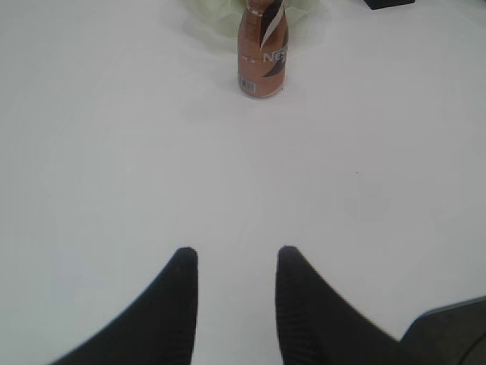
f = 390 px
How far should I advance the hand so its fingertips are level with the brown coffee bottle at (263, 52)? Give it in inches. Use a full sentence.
For the fingertips to be even with the brown coffee bottle at (263, 52), the arm must advance 13.9 in.
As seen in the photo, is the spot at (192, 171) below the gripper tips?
No.
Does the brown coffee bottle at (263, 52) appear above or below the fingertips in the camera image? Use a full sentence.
In the camera image, the brown coffee bottle at (263, 52) is above the fingertips.
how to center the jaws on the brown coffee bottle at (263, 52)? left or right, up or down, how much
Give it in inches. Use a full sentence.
The in-plane displacement between the gripper axis and the brown coffee bottle at (263, 52) amounts to 1.3 in to the right and 1.5 in up.
